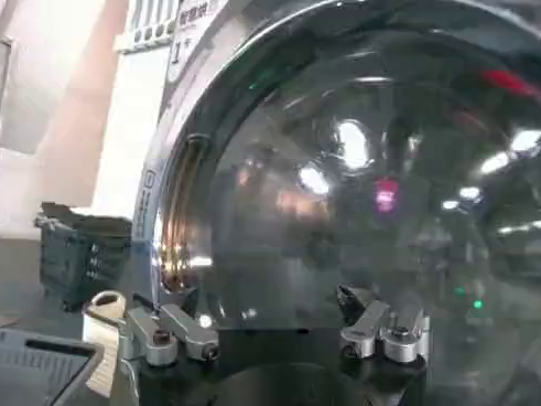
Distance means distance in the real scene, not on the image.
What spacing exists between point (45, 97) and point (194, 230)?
1.379 metres

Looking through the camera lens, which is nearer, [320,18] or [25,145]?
[320,18]

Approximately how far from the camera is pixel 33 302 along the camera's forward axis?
5.371 feet

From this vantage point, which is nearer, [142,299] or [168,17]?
[142,299]

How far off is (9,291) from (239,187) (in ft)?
6.032

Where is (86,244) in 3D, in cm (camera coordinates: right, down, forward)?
(-86.6, 19.4, 166.6)

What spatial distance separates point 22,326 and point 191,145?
4.473 ft

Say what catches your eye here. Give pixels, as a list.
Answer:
- glass (392, 166)

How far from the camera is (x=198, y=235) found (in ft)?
1.568

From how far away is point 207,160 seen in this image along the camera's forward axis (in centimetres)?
46.9

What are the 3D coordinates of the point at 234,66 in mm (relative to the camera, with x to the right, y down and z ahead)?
(-41, -150, 403)

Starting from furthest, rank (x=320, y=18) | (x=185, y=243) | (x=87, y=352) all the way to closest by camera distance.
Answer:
1. (x=87, y=352)
2. (x=185, y=243)
3. (x=320, y=18)

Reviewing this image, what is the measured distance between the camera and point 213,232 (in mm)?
477

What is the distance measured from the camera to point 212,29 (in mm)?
475

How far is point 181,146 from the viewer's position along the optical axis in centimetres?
44.7

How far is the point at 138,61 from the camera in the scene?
1.962 meters

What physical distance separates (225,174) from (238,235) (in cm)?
8.0

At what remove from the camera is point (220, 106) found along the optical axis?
43.5 centimetres
